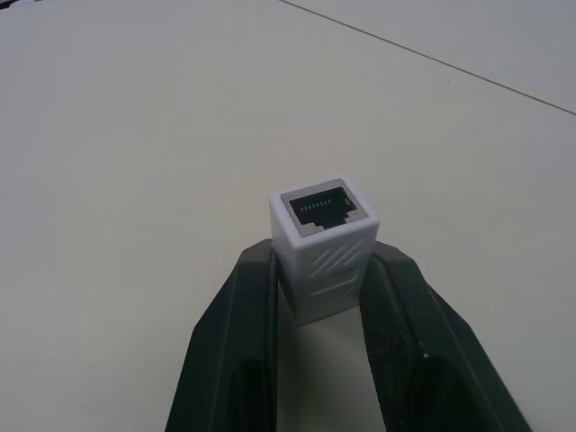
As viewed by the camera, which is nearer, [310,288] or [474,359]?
[474,359]

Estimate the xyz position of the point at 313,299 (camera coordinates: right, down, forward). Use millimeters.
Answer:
(6, 20, 87)

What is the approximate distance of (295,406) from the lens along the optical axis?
0.273 feet

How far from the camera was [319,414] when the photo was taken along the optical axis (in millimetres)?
82

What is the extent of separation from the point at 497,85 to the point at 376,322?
0.570ft

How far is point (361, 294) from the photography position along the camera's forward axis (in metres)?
0.089

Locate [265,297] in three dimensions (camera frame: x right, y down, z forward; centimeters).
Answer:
(-0.4, 1.5, 6.8)

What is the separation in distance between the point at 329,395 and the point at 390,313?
0.102ft

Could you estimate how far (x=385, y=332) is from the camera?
0.070m

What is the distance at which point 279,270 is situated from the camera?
90 millimetres

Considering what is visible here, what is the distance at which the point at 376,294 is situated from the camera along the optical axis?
0.076m

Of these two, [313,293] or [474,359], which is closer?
[474,359]

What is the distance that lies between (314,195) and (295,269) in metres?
0.017

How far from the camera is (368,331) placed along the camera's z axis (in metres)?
0.082

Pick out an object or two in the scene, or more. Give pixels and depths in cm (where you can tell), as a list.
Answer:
- pale desk (136, 135)
- white coupler (324, 244): 7.4 cm

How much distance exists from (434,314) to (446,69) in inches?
7.15

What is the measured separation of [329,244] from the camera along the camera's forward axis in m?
0.074
